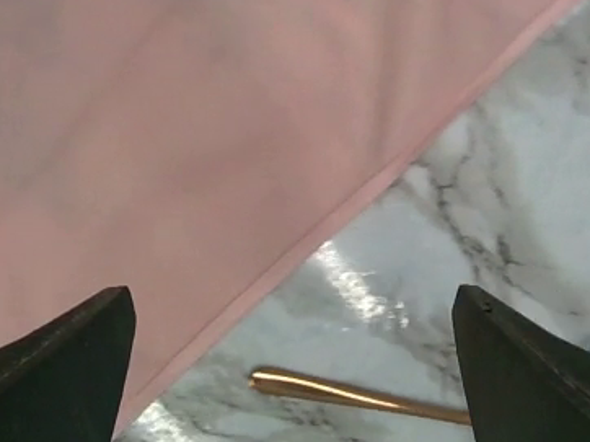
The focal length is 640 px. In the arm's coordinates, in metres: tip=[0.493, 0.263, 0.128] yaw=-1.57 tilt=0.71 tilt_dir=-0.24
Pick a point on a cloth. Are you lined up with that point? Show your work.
Cloth: at (101, 54)
Spot straight below the gripper: (246, 218)
Gap right in the picture ≈ -0.050 m
Gap up in the picture ≈ 0.063 m
Picture right, in the arm's axes = (cos(yaw), sin(yaw)) = (cos(-1.57), sin(-1.57)) = (0.001, -1.000)
Picture up, in the arm's axes = (-sin(yaw), cos(yaw)) = (1.000, 0.001)
Move = gap right × picture right + gap up × picture up = -0.050 × (0.001, -1.000) + 0.063 × (1.000, 0.001) = (0.063, 0.050) m
Goal = tip + move = (0.493, 0.263) + (0.063, 0.050) = (0.556, 0.313) m
Length of the move = √(0.063² + 0.050²) = 0.080 m
Lined up (within 0.02 m)? 0.080 ≥ 0.02, so no
